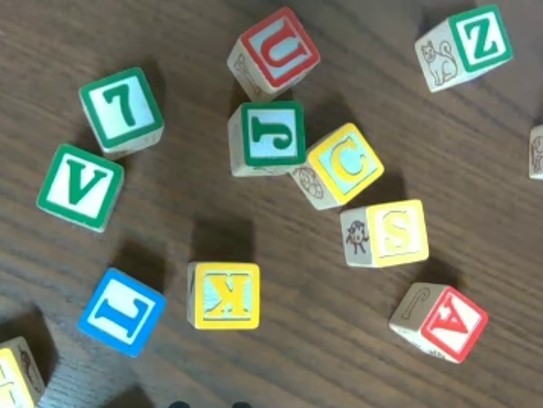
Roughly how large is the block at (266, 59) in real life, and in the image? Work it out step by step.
Actual size ~ 3.9 cm
Endpoints: (236, 80), (305, 34)
Apparent size = sqrt((305 - 236)**2 + (80 - 34)**2) = 83 px
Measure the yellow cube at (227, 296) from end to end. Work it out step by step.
Actual size ~ 3.3 cm
Endpoints: (188, 296), (260, 296)
Apparent size = 260 - 188 = 72 px
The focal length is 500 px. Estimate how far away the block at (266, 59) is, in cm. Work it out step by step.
Depth = focal length * actual size / apparent size = 500 * 3.9 / 83 = 23.5 cm
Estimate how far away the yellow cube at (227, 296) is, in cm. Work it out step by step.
Depth = focal length * actual size / apparent size = 500 * 3.3 / 72 = 22.9 cm
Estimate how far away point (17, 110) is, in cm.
24.1
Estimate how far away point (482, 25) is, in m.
0.248
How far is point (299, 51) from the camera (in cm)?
23.2
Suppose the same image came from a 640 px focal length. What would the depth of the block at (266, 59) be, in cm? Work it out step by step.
Depth = focal length * actual size / apparent size = 640 * 3.9 / 83 = 30.1 cm
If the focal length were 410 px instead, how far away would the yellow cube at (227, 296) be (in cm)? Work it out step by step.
Depth = focal length * actual size / apparent size = 410 * 3.3 / 72 = 18.8 cm
